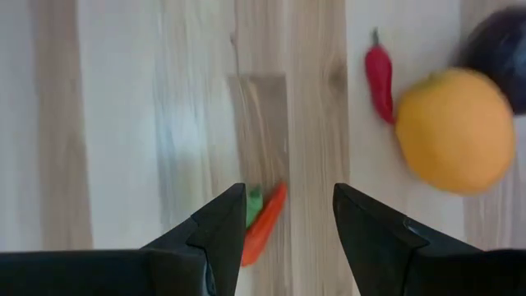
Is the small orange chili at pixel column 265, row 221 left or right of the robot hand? left
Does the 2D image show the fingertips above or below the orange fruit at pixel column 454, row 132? below
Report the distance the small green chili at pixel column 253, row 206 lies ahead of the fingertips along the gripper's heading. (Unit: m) 0.051 metres
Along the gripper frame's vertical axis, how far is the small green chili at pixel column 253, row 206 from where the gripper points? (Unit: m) 0.036 metres down
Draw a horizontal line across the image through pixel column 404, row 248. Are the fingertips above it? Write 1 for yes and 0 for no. 1
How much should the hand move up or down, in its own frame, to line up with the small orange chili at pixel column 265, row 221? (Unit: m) 0.047 metres down
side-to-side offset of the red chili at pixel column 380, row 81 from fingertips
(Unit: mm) 67 millimetres right
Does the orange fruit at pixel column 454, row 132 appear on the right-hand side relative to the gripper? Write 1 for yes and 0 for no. 1
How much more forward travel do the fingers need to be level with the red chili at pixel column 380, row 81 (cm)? 8.7 centimetres
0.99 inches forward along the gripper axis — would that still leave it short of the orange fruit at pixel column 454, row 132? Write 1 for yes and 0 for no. 1
